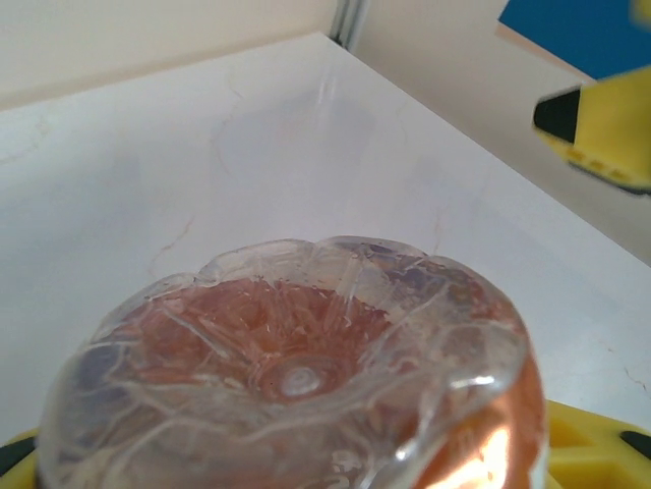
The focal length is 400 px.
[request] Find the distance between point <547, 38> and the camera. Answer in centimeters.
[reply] Its depth is about 52.8 cm.
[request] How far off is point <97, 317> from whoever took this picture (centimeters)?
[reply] Somewhere near 29.6 cm.
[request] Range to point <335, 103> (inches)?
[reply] 21.7 in.
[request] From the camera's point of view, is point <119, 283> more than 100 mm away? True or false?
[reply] True.
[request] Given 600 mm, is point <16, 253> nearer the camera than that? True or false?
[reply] True.
